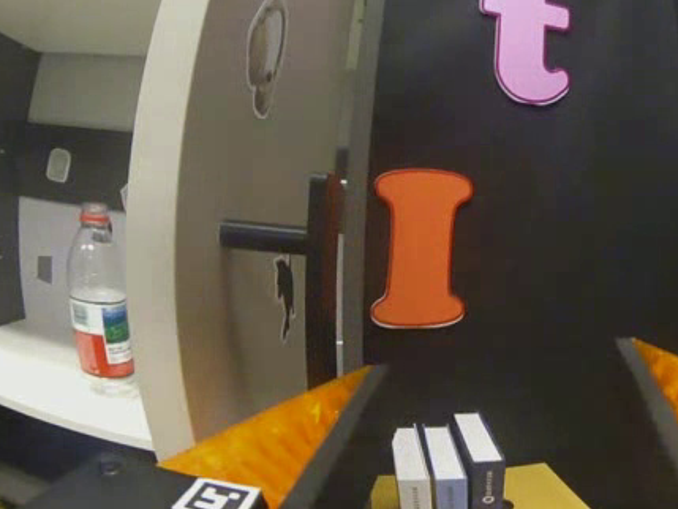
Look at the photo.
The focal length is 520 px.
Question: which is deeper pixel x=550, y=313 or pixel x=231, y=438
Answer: pixel x=550, y=313

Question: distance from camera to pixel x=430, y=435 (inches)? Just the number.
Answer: 26.1

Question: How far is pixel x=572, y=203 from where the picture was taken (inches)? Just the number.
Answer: 33.8

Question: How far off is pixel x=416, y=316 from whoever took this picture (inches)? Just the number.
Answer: 34.7

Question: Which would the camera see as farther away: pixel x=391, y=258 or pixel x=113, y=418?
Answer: pixel x=391, y=258

